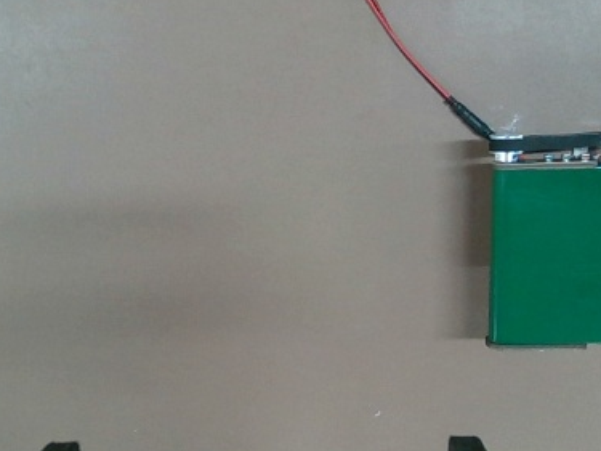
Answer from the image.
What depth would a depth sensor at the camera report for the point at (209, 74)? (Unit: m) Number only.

0.56

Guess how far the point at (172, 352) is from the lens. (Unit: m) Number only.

0.62

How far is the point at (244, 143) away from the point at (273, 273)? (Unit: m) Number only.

0.13

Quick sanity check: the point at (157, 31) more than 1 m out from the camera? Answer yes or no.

no

